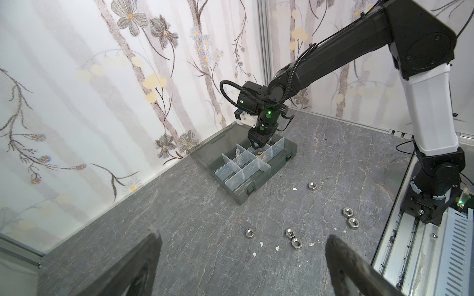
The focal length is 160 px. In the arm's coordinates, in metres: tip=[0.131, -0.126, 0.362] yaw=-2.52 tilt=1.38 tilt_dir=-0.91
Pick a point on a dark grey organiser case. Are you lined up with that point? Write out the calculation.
Dark grey organiser case: at (256, 185)
Where the gripper would land if lowered vertically: below the image
Gap right in the image ≈ -0.007 m
Gap up in the image ≈ 0.304 m
Image right, in the arm's axes = (cos(yaw), sin(yaw)) = (cos(-2.52), sin(-2.52)) = (-0.813, -0.582)
Image up, in the arm's axes = (-sin(yaw), cos(yaw)) = (0.582, -0.813)
Move = gap right × image right + gap up × image up = -0.007 × (-0.813, -0.582) + 0.304 × (0.582, -0.813) = (0.183, -0.243) m
New position = tip + move = (0.131, -0.126) + (0.183, -0.243) = (0.314, -0.369) m
Distance to move = √(0.183² + (-0.243)²) = 0.304 m
Lined up (within 0.02 m)? 0.304 ≥ 0.02, so no
